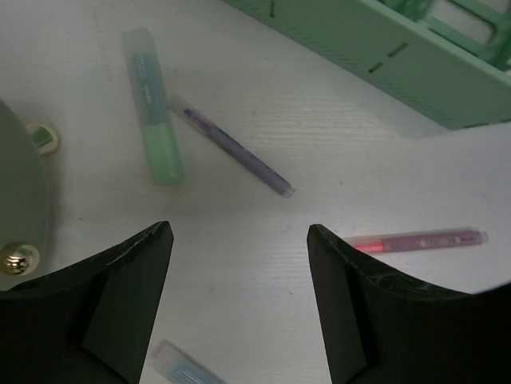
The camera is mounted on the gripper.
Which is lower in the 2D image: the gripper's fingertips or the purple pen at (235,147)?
In the 2D image, the gripper's fingertips appear lower than the purple pen at (235,147).
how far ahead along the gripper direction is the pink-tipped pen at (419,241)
0.047 metres more.
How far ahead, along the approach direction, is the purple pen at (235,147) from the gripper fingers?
The purple pen at (235,147): 0.102 metres.
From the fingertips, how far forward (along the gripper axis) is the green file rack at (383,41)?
0.097 metres or so.
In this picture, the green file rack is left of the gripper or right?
Looks like right.
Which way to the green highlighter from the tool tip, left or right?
Pretty sure it's left.
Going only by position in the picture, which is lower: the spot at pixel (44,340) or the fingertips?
In the picture, the spot at pixel (44,340) appears lower than the fingertips.
